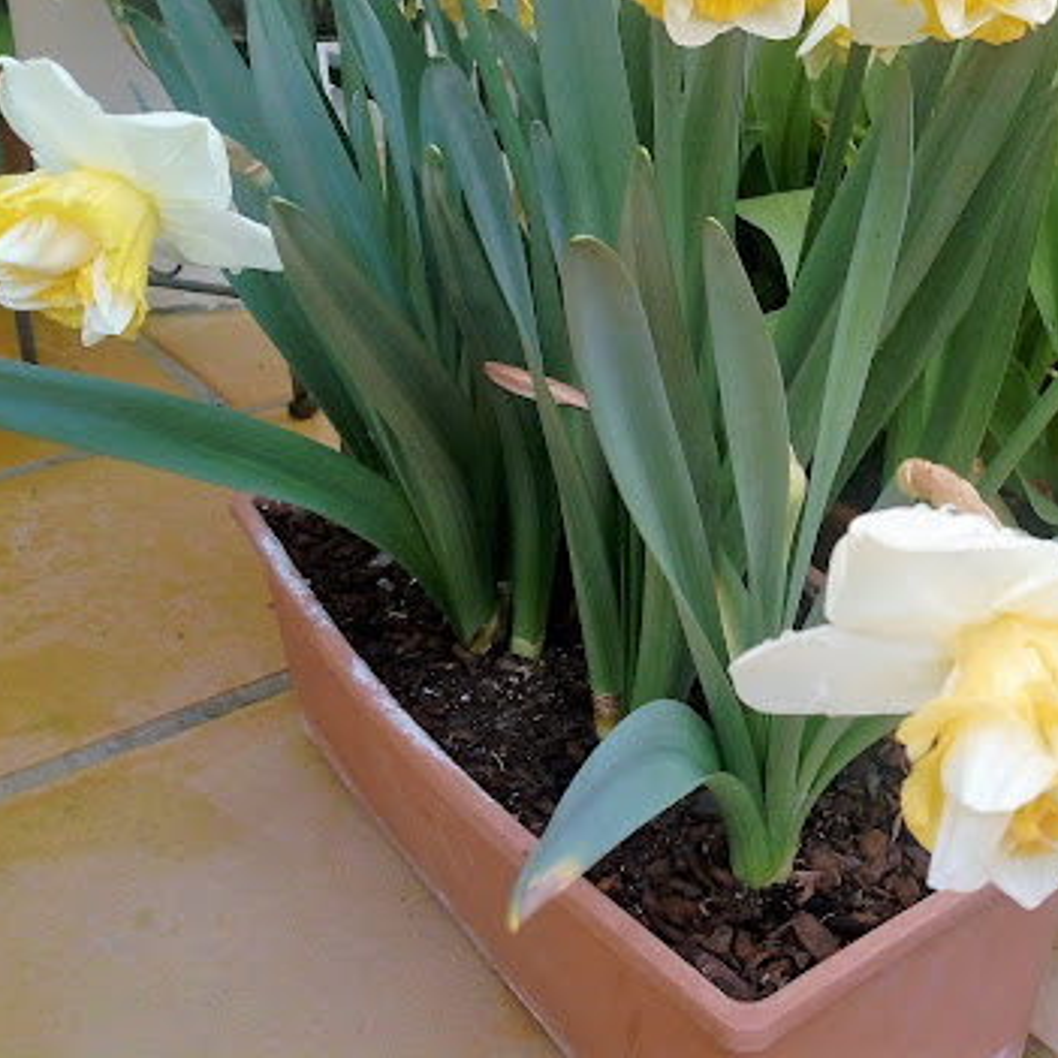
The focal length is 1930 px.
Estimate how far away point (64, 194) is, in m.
0.446
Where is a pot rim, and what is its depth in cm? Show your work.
Position in the image: (610, 911)
Edges: (230, 507), (845, 990)
Span in the image = sqrt((845 - 230)**2 + (990 - 507)**2) = 782 px
Actual span ~ 18.7 cm
Distance = focal length * actual span / span in the image = 1930 * 18.7 / 782 = 46.2 cm
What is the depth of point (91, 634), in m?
0.744
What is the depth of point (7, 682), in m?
0.710
